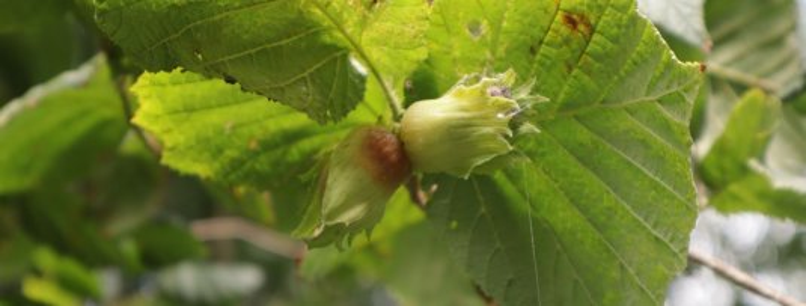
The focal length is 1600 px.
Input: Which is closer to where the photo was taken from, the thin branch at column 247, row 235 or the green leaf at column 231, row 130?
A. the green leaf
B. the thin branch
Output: A.
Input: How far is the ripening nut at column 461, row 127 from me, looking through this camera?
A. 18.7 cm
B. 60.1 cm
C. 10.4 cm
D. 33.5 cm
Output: D.
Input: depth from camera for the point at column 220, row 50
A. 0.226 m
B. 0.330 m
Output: B.
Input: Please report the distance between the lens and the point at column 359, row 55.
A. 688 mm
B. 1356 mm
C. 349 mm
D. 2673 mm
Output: C.
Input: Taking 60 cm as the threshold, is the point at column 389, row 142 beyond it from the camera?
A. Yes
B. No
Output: B.
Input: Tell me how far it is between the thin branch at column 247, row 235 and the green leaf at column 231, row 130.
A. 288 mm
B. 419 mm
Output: A.
